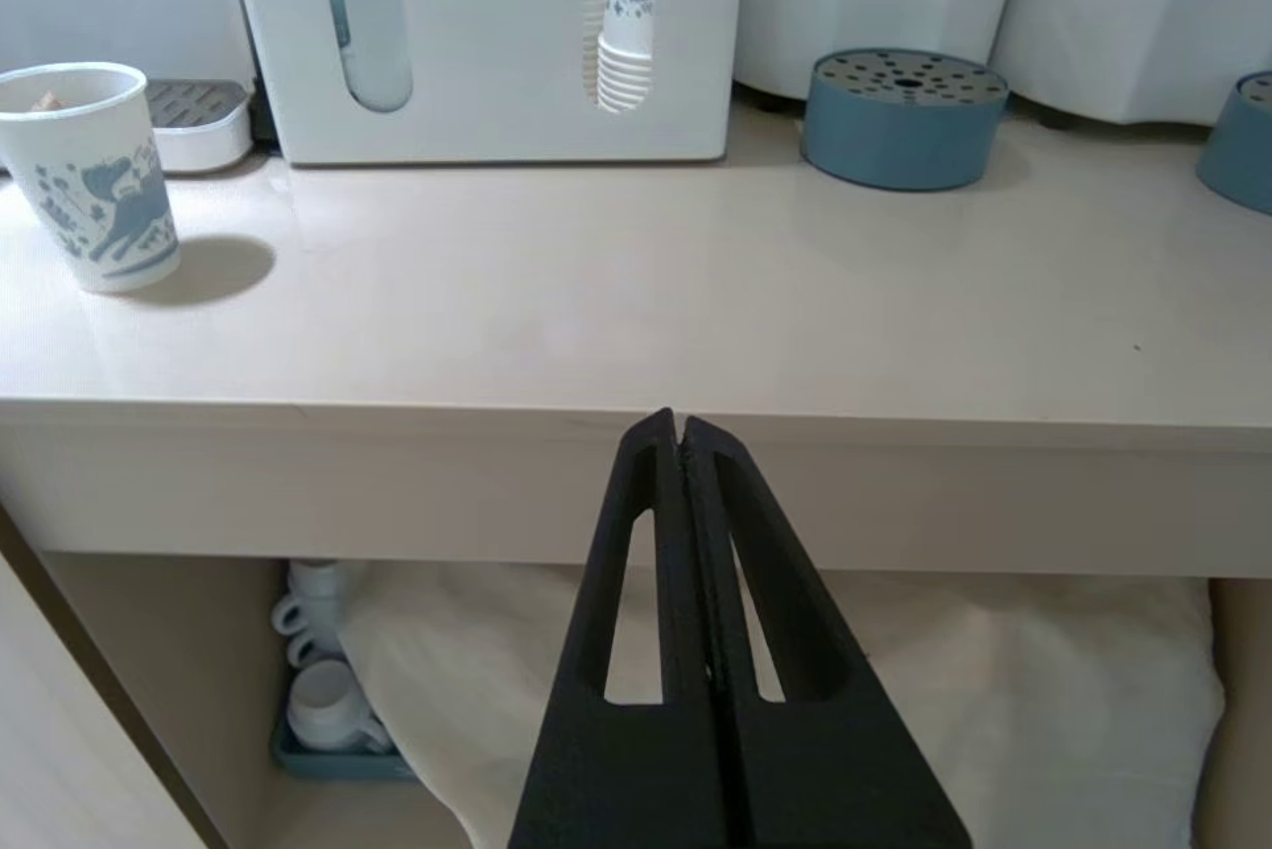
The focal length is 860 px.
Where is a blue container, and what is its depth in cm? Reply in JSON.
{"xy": [905, 104], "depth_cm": 48.6}
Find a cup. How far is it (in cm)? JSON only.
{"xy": [79, 151], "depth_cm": 36.9}
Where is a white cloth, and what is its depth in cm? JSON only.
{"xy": [1047, 670], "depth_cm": 63.4}
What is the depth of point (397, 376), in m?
0.367
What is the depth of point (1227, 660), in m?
0.684
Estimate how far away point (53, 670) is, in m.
0.480
